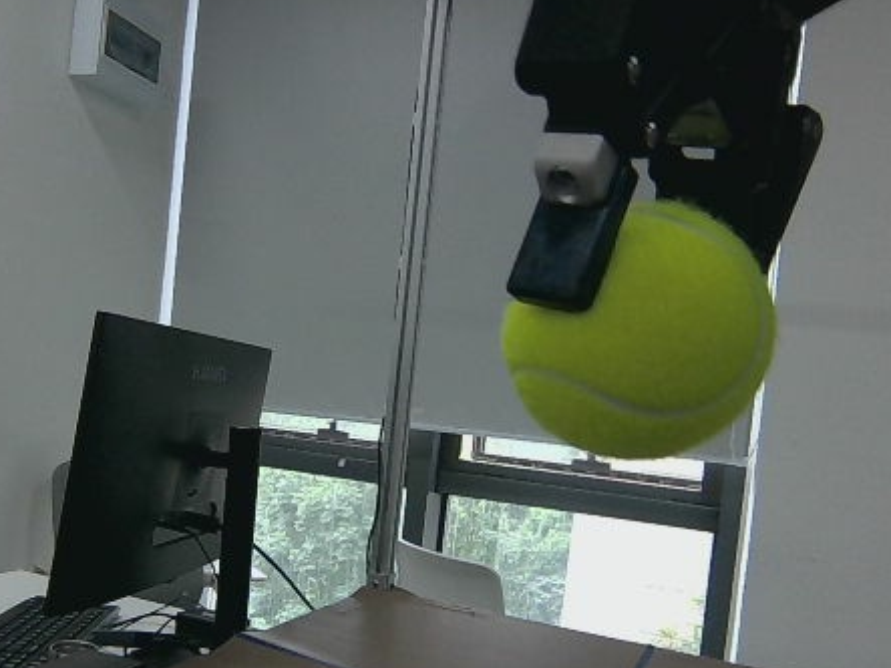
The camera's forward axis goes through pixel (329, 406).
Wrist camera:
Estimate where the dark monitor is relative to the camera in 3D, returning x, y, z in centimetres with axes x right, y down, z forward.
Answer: (-18.6, -0.3, 110.1)
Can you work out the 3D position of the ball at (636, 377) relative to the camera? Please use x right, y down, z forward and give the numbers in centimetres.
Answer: (7.9, -0.7, 24.0)
